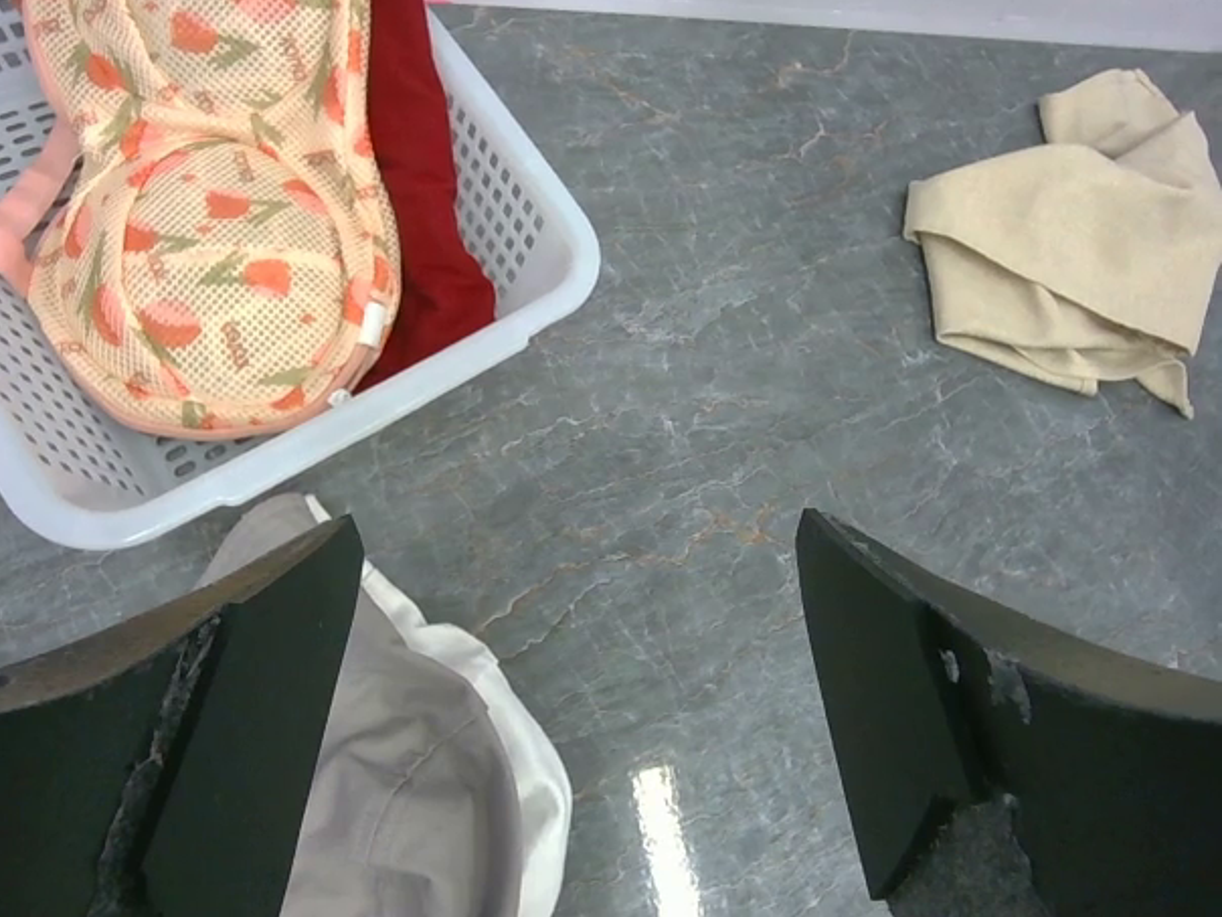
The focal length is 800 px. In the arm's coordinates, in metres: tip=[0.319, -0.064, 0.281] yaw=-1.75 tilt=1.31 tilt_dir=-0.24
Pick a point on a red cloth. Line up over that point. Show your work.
Red cloth: at (423, 173)
Going straight down, the gripper lands at: (475, 689)
Gap right in the picture ≈ -0.043 m
Gap up in the picture ≈ 0.244 m
Picture right, in the arm's axes = (cos(yaw), sin(yaw)) = (cos(-1.75), sin(-1.75)) = (-0.178, -0.984)
Picture up, in the arm's axes = (-sin(yaw), cos(yaw)) = (0.984, -0.178)
Move = gap right × picture right + gap up × picture up = -0.043 × (-0.178, -0.984) + 0.244 × (0.984, -0.178) = (0.248, -0.001) m
Target = tip + move = (0.319, -0.064) + (0.248, -0.001) = (0.567, -0.065) m
Length of the move = √(0.248² + (-0.001)²) = 0.248 m
Lined up before the move (within 0.02 m)? 0.248 ≥ 0.02, so no
